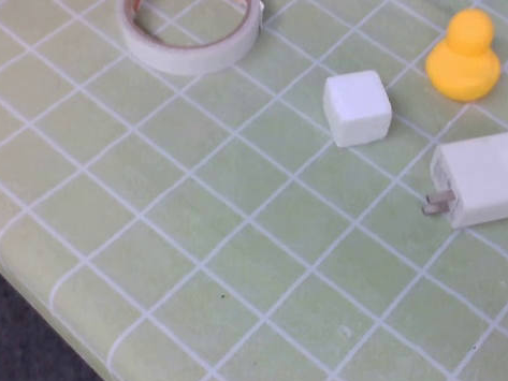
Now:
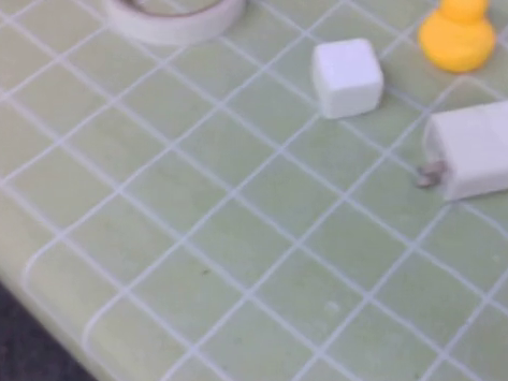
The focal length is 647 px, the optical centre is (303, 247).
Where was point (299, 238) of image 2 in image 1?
[312, 264]
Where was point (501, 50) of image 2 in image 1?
[506, 79]
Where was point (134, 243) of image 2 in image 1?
[155, 268]
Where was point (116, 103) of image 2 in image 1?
[135, 132]
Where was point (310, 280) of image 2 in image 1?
[324, 305]
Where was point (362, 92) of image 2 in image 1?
[372, 123]
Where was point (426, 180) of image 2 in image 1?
[435, 208]
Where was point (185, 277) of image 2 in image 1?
[203, 302]
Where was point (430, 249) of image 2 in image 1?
[438, 275]
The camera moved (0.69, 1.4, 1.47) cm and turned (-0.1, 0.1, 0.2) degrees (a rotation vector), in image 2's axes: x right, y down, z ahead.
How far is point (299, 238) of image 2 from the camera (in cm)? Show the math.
Match in image 1: (312, 264)
Lens distortion: small
Without the rotation = (312, 264) rotated by (0.1, -0.1, -0.2) degrees = (311, 263)
Disparity in y = 263 − 238 = 25 px
Pixels from centre = 263 − 247 = 16 px
Depth = (focal length × move down − pixels from centre × move ahead) ÷ disparity = (647 × 1.4 − 16 × 1.47) ÷ 25 = (905.8 − 23.52) ÷ 25 = 882.28 ÷ 25 = 35.3 cm
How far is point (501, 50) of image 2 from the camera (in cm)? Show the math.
Match in image 1: (506, 79)
Lens distortion: small
Without the rotation = (506, 79) rotated by (0.1, -0.1, -0.2) degrees = (504, 77)
Disparity in y = 77 − 50 = 27 px
Pixels from centre = 77 − 247 = -170 px
Depth = (focal length × move down − pixels from centre × move ahead) ÷ disparity = (647 × 1.4 − (-170) × 1.47) ÷ 27 = (905.8 − (-249.9)) ÷ 27 = 1155.7 ÷ 27 = 42.8 cm
